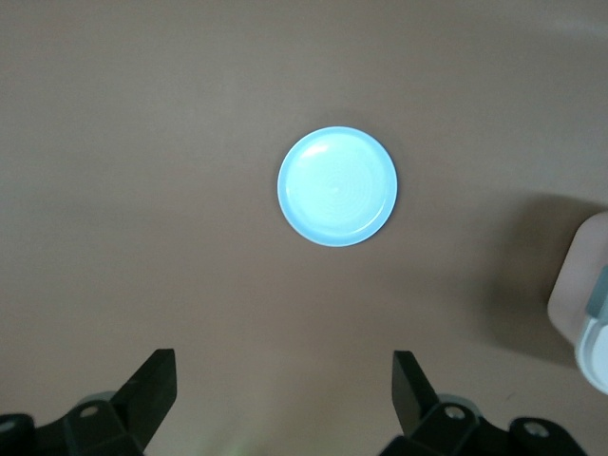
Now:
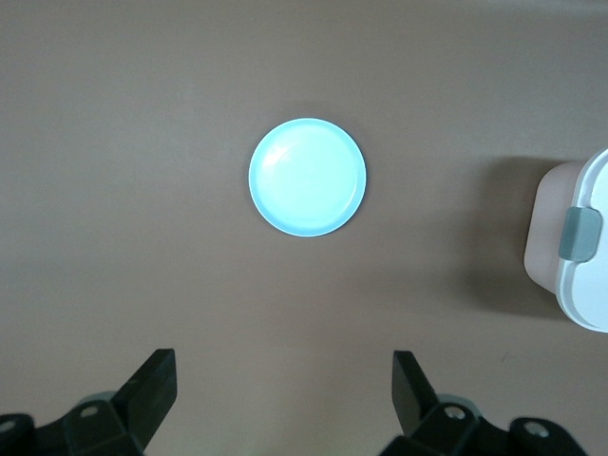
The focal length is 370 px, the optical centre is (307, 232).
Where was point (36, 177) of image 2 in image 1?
[77, 149]
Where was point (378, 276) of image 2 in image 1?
[393, 295]
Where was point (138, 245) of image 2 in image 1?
[163, 228]
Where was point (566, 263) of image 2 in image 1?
[592, 321]
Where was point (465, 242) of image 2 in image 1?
[488, 275]
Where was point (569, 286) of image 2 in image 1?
[591, 345]
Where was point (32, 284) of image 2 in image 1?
[63, 249]
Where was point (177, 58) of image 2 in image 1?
[224, 49]
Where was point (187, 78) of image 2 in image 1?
[231, 70]
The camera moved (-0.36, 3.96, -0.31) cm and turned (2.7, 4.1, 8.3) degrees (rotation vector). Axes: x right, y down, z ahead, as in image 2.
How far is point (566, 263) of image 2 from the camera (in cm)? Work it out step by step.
Match in image 1: (592, 321)
Lens distortion: small
With the camera's turn undone = (592, 321) rotated by (-2.7, -4.1, -8.3) degrees = (565, 296)
Shift in y = 296 − 263 = 33 px
Pixels from centre = 296 − 232 = 64 px
Depth = (focal length × move down − pixels from centre × move ahead) ÷ shift = (370 × 3.96 − 64 × (-0.31)) ÷ 33 = (1465.2 − (-19.84)) ÷ 33 = 1485.04 ÷ 33 = 45.0 cm
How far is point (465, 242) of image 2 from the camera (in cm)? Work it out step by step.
Match in image 1: (488, 275)
Lens distortion: small
With the camera's turn undone = (488, 275) rotated by (-2.7, -4.1, -8.3) degrees = (462, 267)
Shift in y = 267 − 242 = 25 px
Pixels from centre = 267 − 232 = 35 px
Depth = (focal length × move down − pixels from centre × move ahead) ÷ shift = (370 × 3.96 − 35 × (-0.31)) ÷ 25 = (1465.2 − (-10.85)) ÷ 25 = 1476.05 ÷ 25 = 59.0 cm
